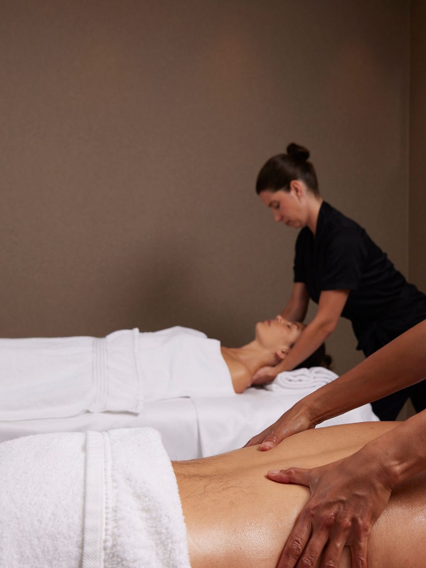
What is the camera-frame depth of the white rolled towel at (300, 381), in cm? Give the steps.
Edges: (265, 385), (335, 379)
Actual size across the line of sight ≈ 26.9 cm
Size in pixels = sqrt((335 - 265)^2 + (385 - 379)^2) = 70 px
Focal length ≈ 640 px
Depth = focal length * actual size / size in pixels = 640 * 26.9 / 70 = 245.9 cm
